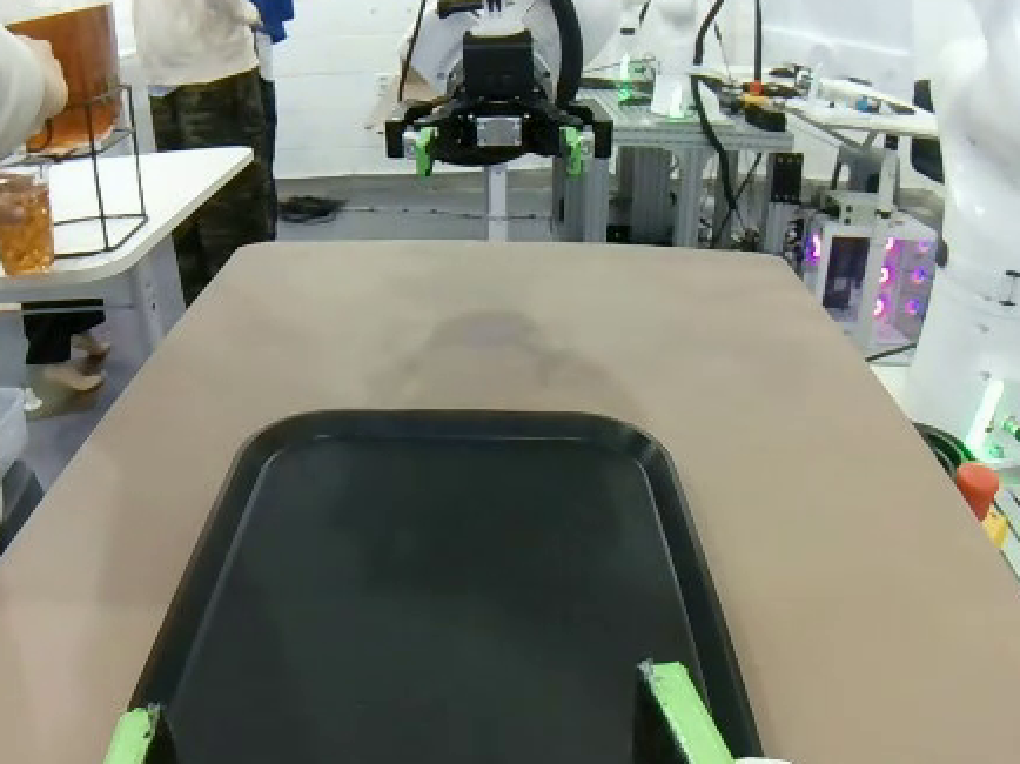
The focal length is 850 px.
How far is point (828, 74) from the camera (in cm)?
198.1
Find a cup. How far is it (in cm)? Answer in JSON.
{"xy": [24, 245], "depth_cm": 80.1}
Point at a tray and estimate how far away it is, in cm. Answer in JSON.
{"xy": [421, 605], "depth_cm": 41.7}
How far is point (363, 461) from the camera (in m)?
0.52
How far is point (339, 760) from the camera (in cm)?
34.0
